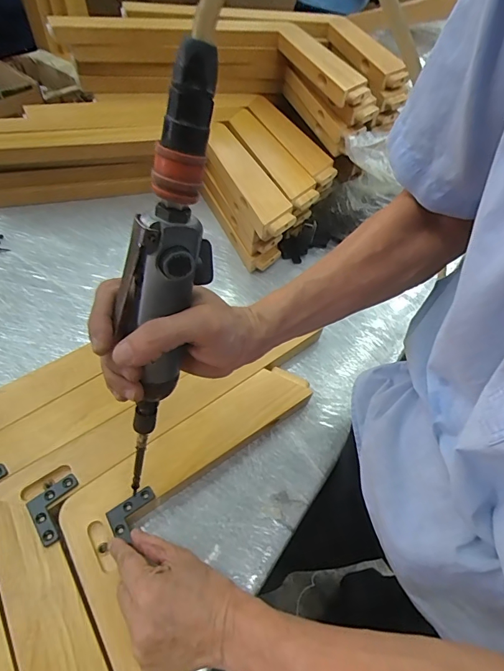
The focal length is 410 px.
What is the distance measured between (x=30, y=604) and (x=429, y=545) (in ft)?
1.097

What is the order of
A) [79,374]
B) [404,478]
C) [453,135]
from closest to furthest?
[453,135]
[404,478]
[79,374]

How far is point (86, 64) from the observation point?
74.0 centimetres

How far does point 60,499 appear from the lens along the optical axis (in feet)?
1.333

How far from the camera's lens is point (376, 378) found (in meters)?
0.438

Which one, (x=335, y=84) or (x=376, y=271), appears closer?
(x=376, y=271)

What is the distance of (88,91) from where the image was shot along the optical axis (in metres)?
0.769

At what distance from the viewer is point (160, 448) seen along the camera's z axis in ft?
1.460

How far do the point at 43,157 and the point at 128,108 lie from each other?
7.29 inches

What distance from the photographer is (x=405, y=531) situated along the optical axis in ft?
1.126

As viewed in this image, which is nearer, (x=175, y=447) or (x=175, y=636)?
(x=175, y=636)

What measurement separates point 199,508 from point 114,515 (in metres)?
0.089

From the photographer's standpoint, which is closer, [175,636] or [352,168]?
[175,636]

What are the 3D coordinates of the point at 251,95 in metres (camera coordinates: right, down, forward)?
(-0.001, -0.474, 0.816)

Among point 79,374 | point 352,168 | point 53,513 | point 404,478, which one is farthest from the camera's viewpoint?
point 352,168

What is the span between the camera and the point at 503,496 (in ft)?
0.856

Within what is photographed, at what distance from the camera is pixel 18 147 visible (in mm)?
650

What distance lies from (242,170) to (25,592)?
59.5 centimetres

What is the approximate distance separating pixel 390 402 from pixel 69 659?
0.348 m

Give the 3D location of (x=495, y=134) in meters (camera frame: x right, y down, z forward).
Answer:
(0.155, -0.128, 0.263)

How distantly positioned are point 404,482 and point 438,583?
3.08 inches

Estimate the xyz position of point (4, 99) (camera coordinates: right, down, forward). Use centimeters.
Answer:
(-42.1, -40.0, 69.9)

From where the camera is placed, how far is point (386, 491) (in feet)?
1.210
